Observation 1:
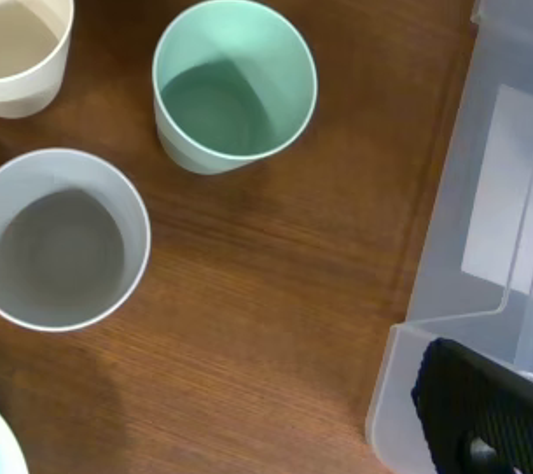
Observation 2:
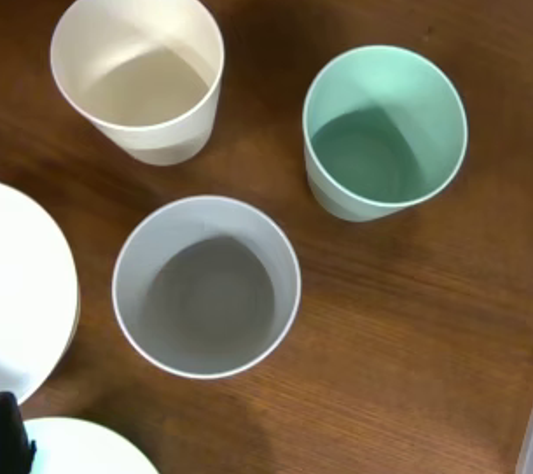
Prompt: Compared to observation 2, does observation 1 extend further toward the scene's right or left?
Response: right

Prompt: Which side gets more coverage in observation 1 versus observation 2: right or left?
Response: right

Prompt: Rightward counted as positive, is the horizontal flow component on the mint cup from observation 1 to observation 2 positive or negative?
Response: positive

